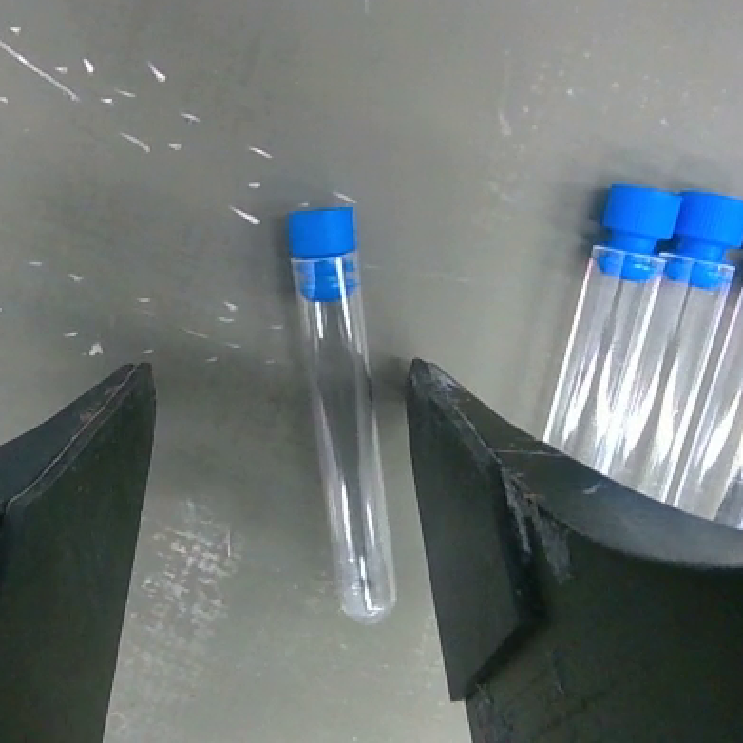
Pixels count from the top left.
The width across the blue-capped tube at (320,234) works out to 0.012 m.
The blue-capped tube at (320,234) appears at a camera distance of 0.142 m.
